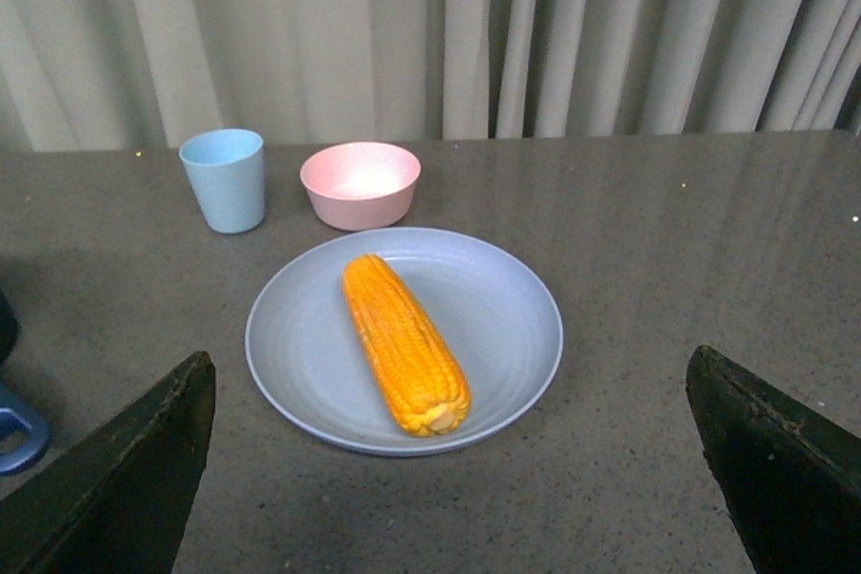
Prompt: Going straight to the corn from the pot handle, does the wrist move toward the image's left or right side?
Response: right

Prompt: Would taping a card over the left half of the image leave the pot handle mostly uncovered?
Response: no

